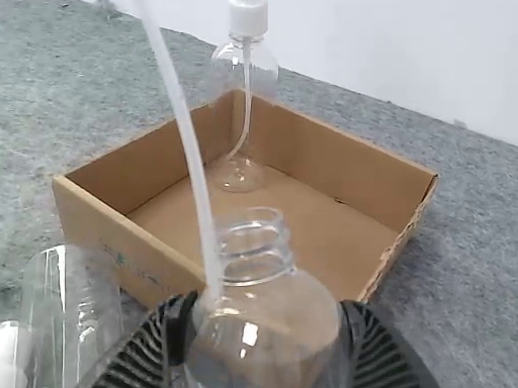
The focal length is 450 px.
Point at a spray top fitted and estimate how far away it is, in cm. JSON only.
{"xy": [247, 1], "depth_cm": 24.1}
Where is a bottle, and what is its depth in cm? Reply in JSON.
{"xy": [267, 364], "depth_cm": 9.6}
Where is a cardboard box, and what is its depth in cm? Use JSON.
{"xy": [352, 200], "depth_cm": 31.9}
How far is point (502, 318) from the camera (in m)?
0.272
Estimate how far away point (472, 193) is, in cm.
36.5
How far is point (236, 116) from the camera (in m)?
0.310
